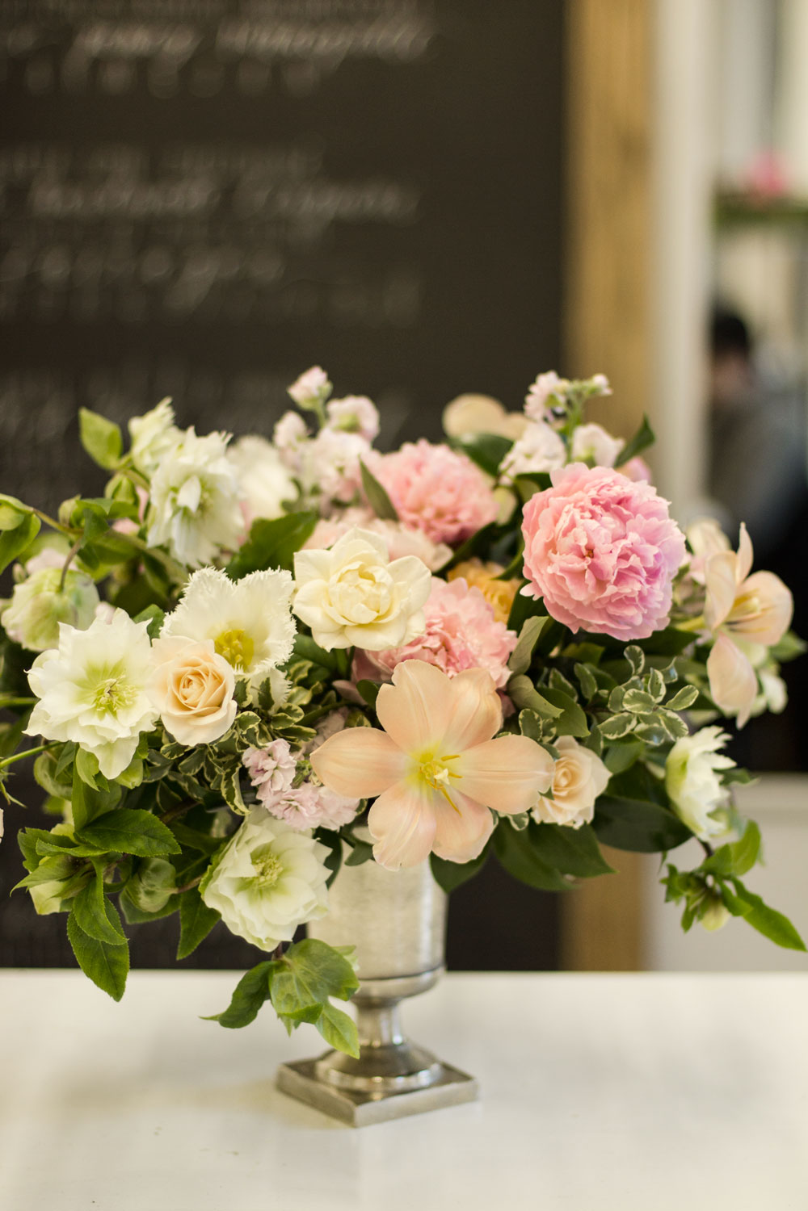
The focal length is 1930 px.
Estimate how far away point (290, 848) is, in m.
0.847
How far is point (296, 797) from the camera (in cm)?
83.6
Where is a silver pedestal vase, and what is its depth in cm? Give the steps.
Pixel: (385, 982)
Edges: (375, 1120), (392, 871)
Apparent size = √((392 - 375)² + (1120 - 871)²) = 250 px
Physical size ≈ 12.6 cm
Depth = focal length × physical size / apparent size = 1930 × 12.6 / 250 = 97.3 cm
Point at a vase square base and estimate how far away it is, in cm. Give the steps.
Pixel: (375, 1104)
Edges: (278, 1087), (476, 1096)
Apparent size = √((476 - 278)² + (1096 - 1087)²) = 198 px
Physical size ≈ 9.9 cm
Depth = focal length × physical size / apparent size = 1930 × 9.9 / 198 = 96.5 cm
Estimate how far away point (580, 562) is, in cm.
82.7
